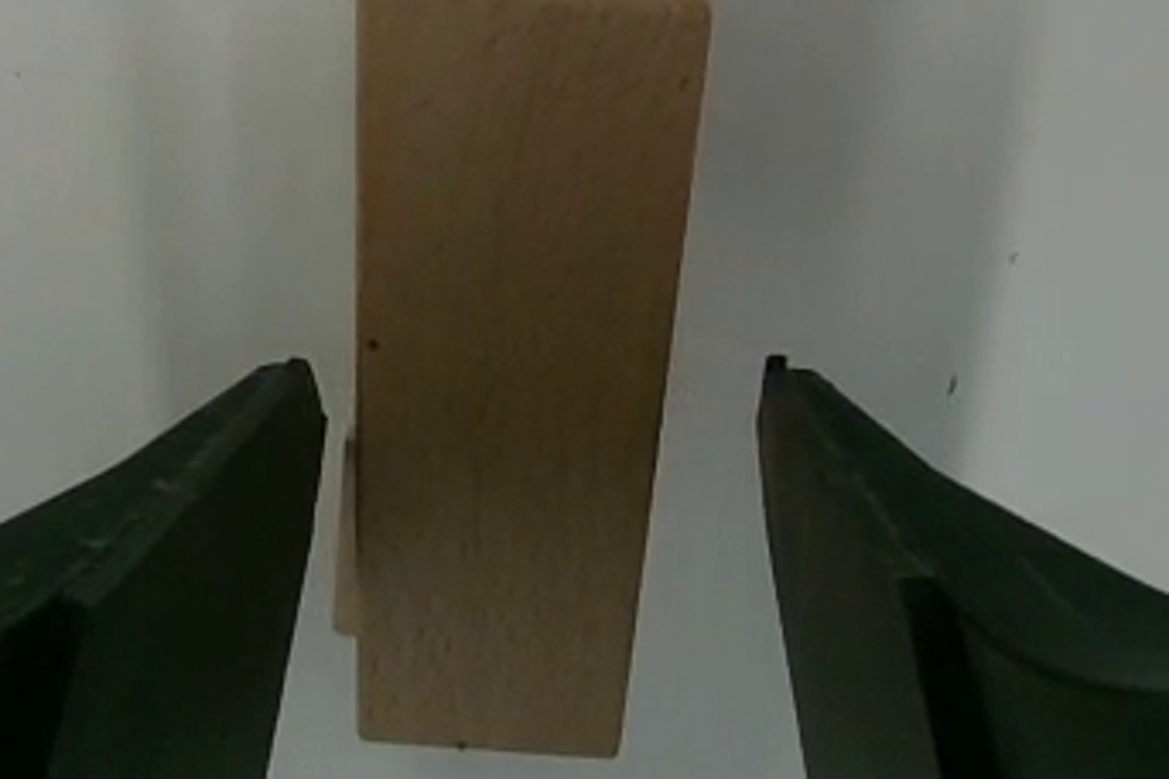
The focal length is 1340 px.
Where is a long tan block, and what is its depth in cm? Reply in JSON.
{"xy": [531, 333], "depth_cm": 12.3}
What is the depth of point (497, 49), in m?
0.111
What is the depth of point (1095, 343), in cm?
17.5
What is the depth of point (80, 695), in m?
0.085
